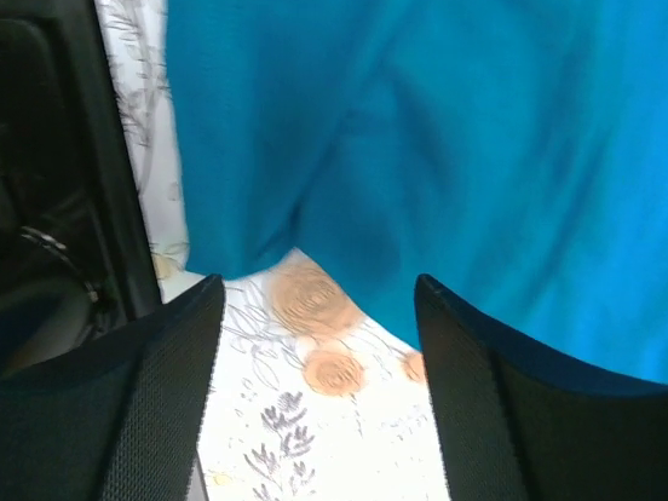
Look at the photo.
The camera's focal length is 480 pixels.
Question: Check the distance from my fingertips to the cloth at [465, 104].
A: 5.3 in
B: 1.4 in
C: 10.4 in
D: 2.8 in
Answer: D: 2.8 in

